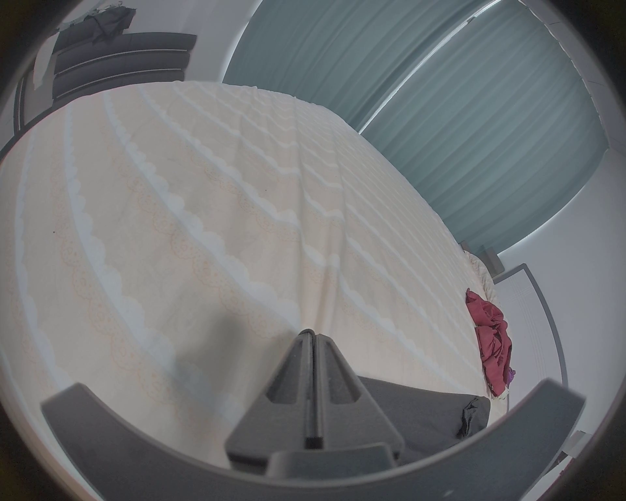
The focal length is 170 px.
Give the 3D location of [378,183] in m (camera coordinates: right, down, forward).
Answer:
(0.210, -0.210, 0.489)

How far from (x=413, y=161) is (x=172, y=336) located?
5.319 feet

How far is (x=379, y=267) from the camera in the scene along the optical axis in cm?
24.3

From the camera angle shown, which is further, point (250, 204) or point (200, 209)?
point (250, 204)

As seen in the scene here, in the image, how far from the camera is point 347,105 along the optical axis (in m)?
1.093

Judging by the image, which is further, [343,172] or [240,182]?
[343,172]

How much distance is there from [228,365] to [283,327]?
0.157 feet

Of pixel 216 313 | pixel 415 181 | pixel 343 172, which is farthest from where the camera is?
pixel 415 181

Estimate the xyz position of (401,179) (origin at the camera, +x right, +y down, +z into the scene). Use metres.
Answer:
(0.518, -0.407, 0.859)

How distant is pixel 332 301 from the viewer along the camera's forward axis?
0.160 m

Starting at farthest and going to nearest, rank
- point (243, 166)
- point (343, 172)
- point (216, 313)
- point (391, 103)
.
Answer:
point (391, 103) > point (343, 172) > point (243, 166) > point (216, 313)

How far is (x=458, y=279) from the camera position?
55.0 centimetres

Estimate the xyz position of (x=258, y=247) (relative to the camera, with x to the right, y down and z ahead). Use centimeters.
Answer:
(-4.8, -0.3, 14.9)

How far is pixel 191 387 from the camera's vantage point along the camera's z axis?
0.071 m

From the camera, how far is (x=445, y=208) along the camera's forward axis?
1.261m

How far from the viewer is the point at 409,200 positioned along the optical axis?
25.79 inches

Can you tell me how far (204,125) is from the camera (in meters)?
0.199

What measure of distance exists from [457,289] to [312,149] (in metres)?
0.642

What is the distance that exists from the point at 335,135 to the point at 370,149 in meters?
0.353

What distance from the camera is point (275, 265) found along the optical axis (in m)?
0.147

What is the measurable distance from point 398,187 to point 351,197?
1.606ft

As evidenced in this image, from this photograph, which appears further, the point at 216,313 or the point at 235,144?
the point at 235,144

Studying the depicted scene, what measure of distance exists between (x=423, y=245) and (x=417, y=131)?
119.2 centimetres
